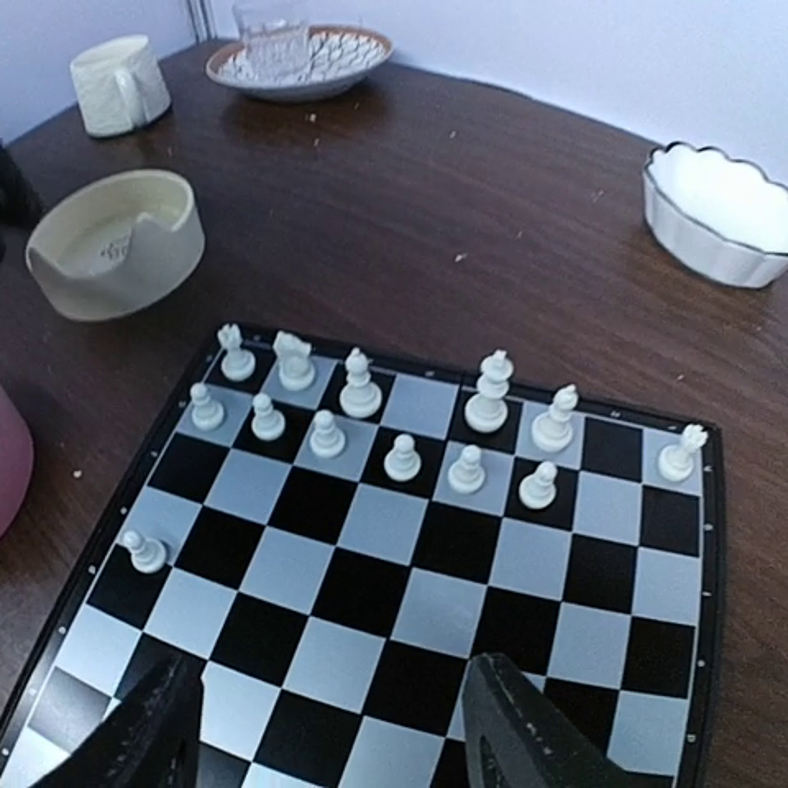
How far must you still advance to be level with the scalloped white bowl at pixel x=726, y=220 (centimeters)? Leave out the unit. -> 30.9
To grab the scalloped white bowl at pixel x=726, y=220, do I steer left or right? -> right
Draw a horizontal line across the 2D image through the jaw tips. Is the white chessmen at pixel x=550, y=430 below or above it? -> above
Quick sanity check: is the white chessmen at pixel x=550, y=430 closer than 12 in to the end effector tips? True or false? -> true
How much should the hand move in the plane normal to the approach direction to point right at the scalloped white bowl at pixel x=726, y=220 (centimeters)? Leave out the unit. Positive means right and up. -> 31.5, 7.0
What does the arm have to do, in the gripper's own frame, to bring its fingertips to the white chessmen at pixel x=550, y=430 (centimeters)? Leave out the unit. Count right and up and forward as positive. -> 10.0, -2.5, 14.7
